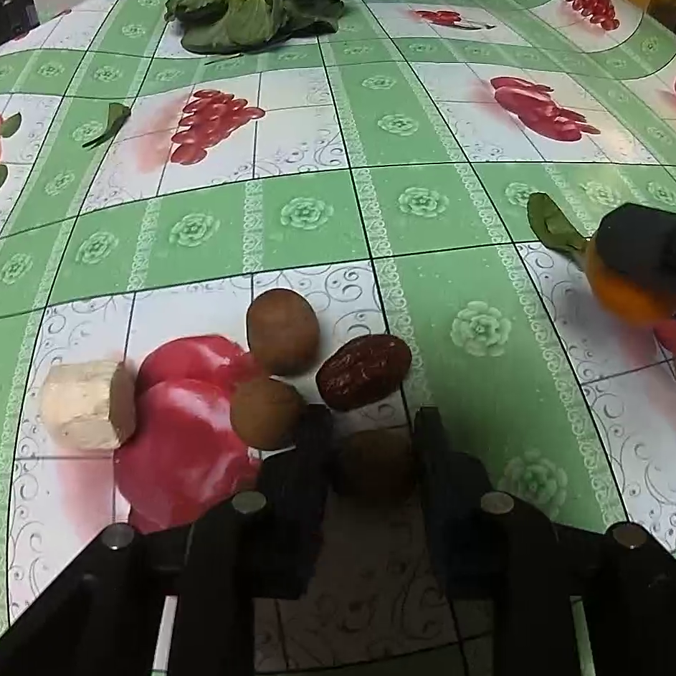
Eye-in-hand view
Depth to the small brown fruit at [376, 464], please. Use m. 0.110 m
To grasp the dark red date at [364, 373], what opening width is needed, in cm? 2.0 cm
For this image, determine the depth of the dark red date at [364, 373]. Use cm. 12.6 cm
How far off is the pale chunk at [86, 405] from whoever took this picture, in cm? 10.2 cm
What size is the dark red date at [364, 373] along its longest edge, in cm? 3.1 cm
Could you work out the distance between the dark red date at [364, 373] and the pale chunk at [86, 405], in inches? 3.2 in
